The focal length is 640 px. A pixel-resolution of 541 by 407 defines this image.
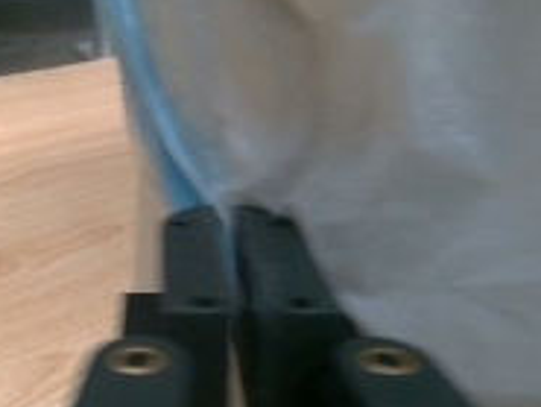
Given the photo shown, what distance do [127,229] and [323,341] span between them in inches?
8.72

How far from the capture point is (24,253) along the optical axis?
0.264 metres

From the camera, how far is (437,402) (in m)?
0.067

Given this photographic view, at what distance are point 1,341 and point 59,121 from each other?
0.174 m

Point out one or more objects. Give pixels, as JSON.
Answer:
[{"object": "bag", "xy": [492, 95]}]

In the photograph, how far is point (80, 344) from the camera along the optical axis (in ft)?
0.752

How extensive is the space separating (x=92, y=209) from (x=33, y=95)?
0.421ft

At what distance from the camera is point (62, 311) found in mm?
240

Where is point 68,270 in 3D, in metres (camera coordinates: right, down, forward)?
(-0.086, 0.029, 0.260)

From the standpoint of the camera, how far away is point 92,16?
6.672 ft

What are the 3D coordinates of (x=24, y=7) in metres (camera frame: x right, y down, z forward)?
(-0.771, -0.619, 1.920)

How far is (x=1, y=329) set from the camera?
0.227 meters

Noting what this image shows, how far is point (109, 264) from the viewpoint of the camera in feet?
0.879

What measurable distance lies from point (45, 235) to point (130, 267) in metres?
0.044

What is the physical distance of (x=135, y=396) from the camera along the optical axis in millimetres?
63
